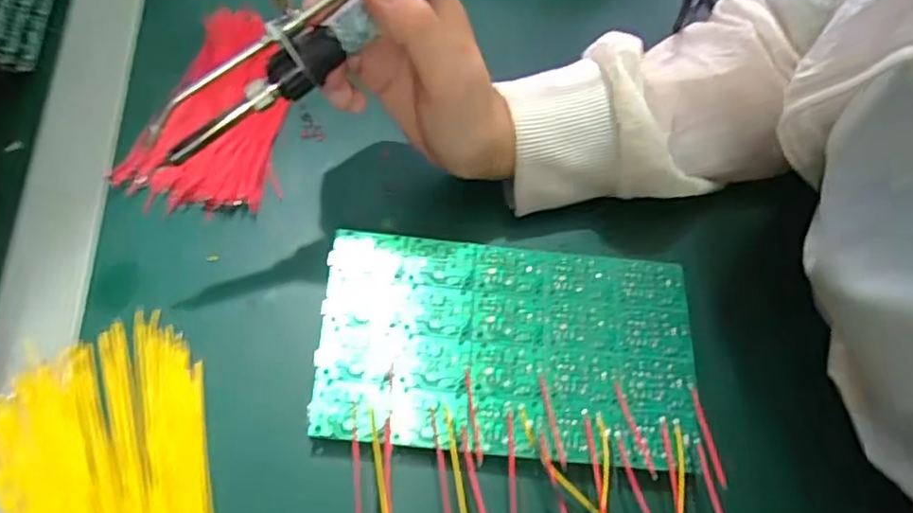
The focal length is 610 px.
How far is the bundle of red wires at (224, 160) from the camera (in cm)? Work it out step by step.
Edges: (262, 19), (151, 200)
True size ≈ 11.9 cm
Size in the image = sqrt((262 - 151)^2 + (200 - 19)^2) = 212 px
Depth = focal length * true size / size in the image = 610 * 11.9 / 212 = 34.2 cm
